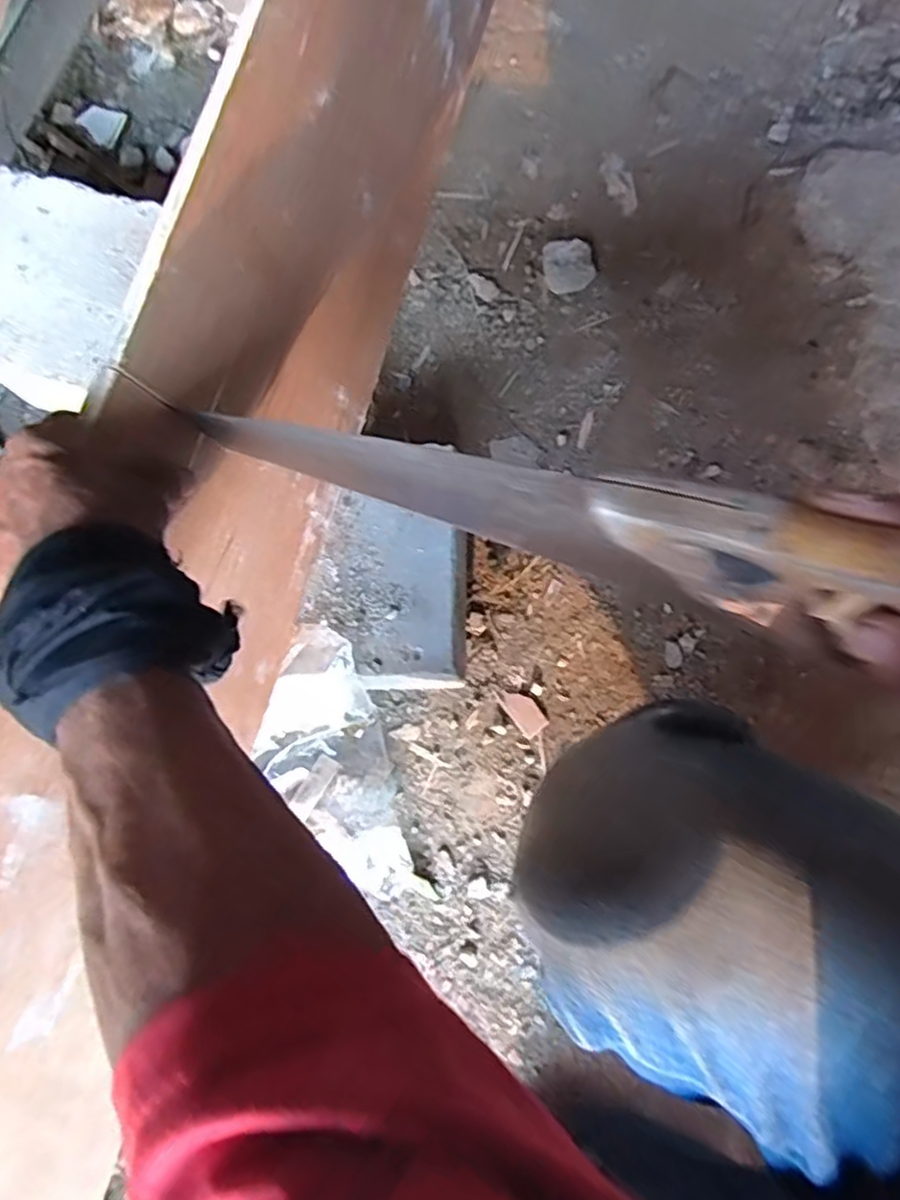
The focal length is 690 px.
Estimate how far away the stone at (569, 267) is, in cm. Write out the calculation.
Edge pixels: (569, 239), (569, 296)
Real size ≈ 5.8 cm
Size in pixels = 296 - 239 = 57 px
Distance from the camera = focal length * real size / size in pixels = 690 * 5.8 / 57 = 70.2 cm
